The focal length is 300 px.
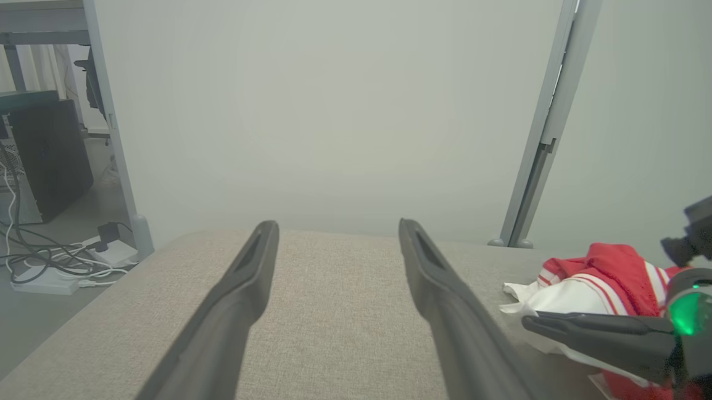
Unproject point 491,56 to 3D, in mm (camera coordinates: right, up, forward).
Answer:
(281, 299, 638)

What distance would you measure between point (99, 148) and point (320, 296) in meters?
2.370

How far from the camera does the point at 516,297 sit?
0.347m

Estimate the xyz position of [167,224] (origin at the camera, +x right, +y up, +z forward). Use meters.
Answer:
(-0.508, -0.067, 0.786)

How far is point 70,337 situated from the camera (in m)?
0.270

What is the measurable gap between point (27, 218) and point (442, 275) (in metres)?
1.700

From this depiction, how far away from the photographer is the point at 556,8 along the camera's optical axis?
0.604 metres

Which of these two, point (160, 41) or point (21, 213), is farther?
point (21, 213)

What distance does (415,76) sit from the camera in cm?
65.3

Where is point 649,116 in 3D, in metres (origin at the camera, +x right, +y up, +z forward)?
(0.646, 0.185, 0.661)

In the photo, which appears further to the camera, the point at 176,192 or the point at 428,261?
the point at 176,192

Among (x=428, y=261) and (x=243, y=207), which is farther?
(x=243, y=207)

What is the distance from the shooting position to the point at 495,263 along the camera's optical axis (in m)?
0.434

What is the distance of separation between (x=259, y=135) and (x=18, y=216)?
3.817 ft

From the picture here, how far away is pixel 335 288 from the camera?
350 mm

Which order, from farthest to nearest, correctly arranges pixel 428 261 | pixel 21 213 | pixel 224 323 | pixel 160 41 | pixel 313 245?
pixel 21 213
pixel 160 41
pixel 313 245
pixel 428 261
pixel 224 323

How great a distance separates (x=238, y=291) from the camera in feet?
0.237

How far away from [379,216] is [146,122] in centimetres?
60.2

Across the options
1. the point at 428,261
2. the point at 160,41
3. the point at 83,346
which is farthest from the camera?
the point at 160,41

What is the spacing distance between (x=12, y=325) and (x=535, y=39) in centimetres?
146.7

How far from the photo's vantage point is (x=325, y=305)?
32.2 centimetres

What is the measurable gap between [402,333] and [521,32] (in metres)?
0.643

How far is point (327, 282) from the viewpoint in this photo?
361mm
